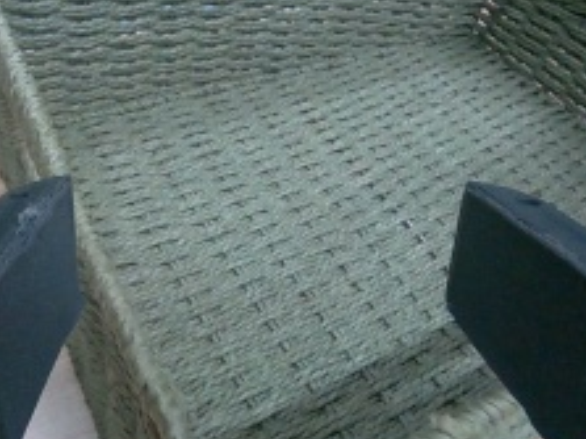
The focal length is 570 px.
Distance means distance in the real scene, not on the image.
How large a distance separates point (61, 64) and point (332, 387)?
0.211m

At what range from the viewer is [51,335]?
0.085 m

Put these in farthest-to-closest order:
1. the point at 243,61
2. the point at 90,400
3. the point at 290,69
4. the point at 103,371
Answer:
1. the point at 290,69
2. the point at 243,61
3. the point at 90,400
4. the point at 103,371

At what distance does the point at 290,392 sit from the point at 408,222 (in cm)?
12.8

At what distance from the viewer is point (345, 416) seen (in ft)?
0.802

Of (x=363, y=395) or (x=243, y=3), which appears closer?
(x=363, y=395)

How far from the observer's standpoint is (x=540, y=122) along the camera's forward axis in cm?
42.2

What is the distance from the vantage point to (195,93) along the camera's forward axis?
1.167ft

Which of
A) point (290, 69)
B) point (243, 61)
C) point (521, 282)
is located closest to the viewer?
point (521, 282)

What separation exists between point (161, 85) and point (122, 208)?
95mm

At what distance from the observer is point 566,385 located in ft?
0.272

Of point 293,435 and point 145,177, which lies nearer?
point 293,435

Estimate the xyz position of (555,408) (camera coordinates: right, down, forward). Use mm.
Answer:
(36, 26, 85)

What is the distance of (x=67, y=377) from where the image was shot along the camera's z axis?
22.7cm

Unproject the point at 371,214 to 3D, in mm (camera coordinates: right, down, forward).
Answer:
(42, -3, 326)

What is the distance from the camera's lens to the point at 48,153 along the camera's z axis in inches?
5.90

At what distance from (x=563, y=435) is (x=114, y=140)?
0.278m

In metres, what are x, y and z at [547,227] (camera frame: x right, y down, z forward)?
(0.037, 0.001, 0.090)

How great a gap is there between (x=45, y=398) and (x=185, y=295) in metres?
0.074

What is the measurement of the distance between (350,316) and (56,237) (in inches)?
8.10

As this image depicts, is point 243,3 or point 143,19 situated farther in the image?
point 243,3

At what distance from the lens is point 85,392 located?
21.4 cm

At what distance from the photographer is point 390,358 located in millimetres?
269
